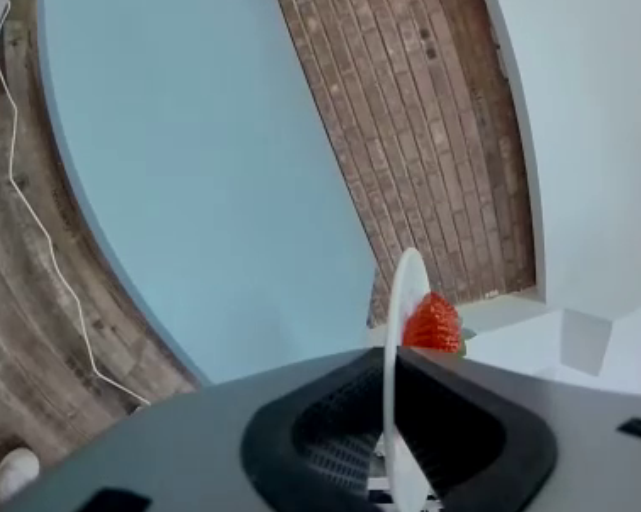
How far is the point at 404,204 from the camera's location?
2.997 ft

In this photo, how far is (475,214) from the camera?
0.851 m

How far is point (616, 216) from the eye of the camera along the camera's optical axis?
54.7 centimetres

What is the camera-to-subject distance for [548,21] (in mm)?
365

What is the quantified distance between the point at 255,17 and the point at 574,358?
70.16 inches

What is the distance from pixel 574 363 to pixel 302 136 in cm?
150.4

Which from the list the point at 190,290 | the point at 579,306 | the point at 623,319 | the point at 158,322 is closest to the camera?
the point at 158,322

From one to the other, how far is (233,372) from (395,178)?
80.0 centimetres

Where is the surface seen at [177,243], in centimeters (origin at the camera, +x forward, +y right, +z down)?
(29.4, -16.6, -1.2)

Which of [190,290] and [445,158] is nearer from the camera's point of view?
[190,290]

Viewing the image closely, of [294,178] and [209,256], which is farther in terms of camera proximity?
[294,178]

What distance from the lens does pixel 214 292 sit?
32.8 centimetres

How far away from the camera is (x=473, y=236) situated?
2.938 feet

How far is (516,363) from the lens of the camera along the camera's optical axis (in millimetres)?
925

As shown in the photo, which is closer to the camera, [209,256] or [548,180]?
[209,256]

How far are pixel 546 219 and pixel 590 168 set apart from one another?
0.247 m

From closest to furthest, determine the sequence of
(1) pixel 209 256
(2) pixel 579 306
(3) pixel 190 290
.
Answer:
1. (3) pixel 190 290
2. (1) pixel 209 256
3. (2) pixel 579 306

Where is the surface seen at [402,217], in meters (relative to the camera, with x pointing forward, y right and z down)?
(0.942, 0.314, -0.147)

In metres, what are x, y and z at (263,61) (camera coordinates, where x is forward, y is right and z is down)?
(0.542, -0.165, -0.467)

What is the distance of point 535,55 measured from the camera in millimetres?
435

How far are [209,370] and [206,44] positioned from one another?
501 millimetres

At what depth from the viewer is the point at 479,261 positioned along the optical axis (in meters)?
0.944

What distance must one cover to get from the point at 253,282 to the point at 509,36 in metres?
0.910
